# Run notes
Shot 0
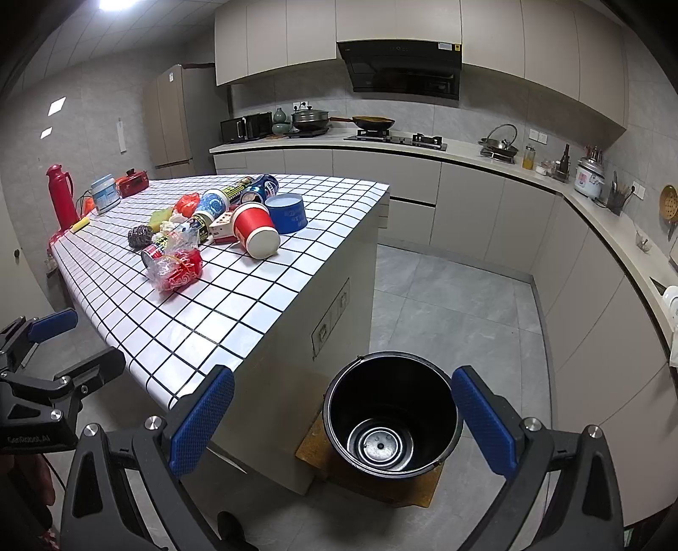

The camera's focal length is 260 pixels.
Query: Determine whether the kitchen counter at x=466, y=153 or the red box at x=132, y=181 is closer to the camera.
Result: The red box
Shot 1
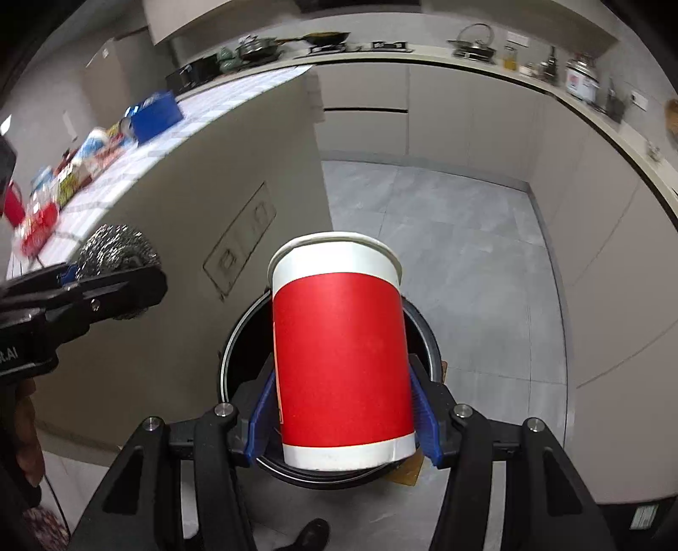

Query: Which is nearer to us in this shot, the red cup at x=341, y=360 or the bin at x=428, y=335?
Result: The red cup
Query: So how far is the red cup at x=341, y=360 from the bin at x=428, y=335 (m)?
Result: 0.21 m
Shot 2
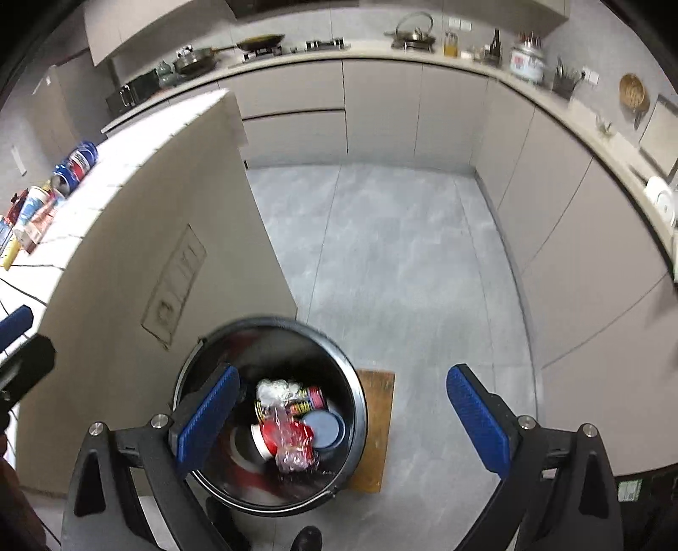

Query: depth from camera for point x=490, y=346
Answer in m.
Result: 0.93 m
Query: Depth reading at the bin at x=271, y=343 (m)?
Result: 0.36 m
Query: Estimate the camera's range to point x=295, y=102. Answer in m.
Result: 1.22 m
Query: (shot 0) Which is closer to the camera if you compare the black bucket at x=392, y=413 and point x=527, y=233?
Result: The black bucket at x=392, y=413
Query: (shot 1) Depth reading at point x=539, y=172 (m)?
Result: 1.10 m
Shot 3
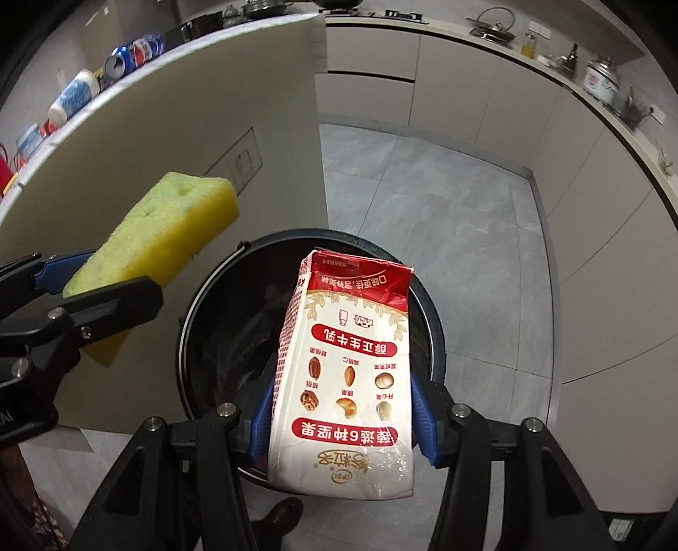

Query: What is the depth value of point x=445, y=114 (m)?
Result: 1.19 m
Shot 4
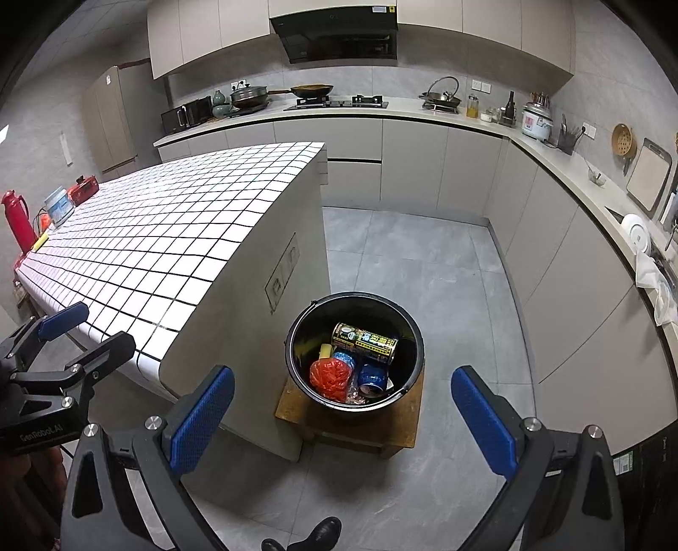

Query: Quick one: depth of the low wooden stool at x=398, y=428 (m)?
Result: 0.56 m
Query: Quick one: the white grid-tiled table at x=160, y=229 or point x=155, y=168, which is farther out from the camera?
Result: Point x=155, y=168
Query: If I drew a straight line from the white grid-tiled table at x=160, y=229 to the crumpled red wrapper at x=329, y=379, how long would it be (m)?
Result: 0.42 m
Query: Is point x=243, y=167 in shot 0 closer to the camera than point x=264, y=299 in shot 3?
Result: No
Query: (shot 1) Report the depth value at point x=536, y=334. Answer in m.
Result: 0.87 m
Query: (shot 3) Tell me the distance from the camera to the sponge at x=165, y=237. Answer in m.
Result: 0.09 m
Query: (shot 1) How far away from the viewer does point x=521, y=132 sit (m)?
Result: 1.04 m
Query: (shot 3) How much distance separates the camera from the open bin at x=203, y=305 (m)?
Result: 0.24 m
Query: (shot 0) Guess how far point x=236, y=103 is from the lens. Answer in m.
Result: 2.13 m
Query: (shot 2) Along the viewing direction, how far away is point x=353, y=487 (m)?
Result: 0.39 m
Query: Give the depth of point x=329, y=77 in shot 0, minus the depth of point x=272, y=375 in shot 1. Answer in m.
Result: 1.61 m
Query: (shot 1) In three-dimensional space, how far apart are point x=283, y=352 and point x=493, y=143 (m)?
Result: 1.72 m
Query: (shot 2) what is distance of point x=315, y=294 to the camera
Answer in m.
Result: 1.12 m
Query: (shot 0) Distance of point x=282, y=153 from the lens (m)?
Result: 1.82 m
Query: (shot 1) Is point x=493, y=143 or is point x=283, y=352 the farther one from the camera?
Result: Point x=493, y=143
